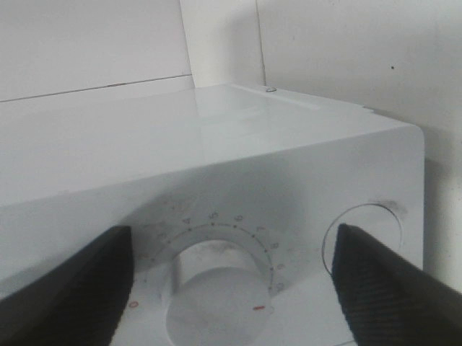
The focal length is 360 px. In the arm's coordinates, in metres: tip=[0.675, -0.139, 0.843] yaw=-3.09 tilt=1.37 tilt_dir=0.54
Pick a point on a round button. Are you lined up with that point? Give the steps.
Round button: at (379, 222)
Going straight down, the gripper lands at: (231, 253)
Gap right in the picture ≈ -0.006 m (measured in the arm's xy plane; from this camera angle, the point appears right of the landing spot)
Gap up in the picture ≈ -0.012 m (measured in the arm's xy plane; from this camera angle, the point appears above the landing spot)
Picture right, in the arm's axes = (cos(yaw), sin(yaw)) = (cos(-3.09), sin(-3.09)) = (-0.999, -0.052)
Picture up, in the arm's axes = (-sin(yaw), cos(yaw)) = (0.052, -0.999)
Move = gap right × picture right + gap up × picture up = -0.006 × (-0.999, -0.052) + (-0.012) × (0.052, -0.999) = (0.005, 0.012) m
New position = tip + move = (0.675, -0.139) + (0.005, 0.012) = (0.680, -0.127) m
Distance to move = √(0.005² + 0.012²) = 0.013 m
Lined up (within 0.02 m)? 0.013 < 0.02, so yes
